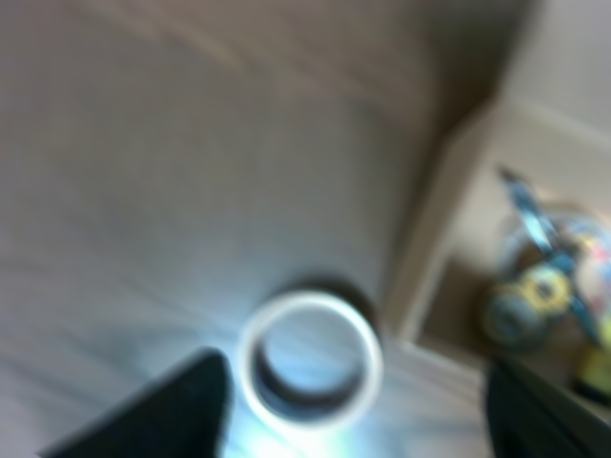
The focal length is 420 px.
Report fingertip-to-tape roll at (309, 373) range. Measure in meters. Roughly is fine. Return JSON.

{"estimate_m": 0.21}

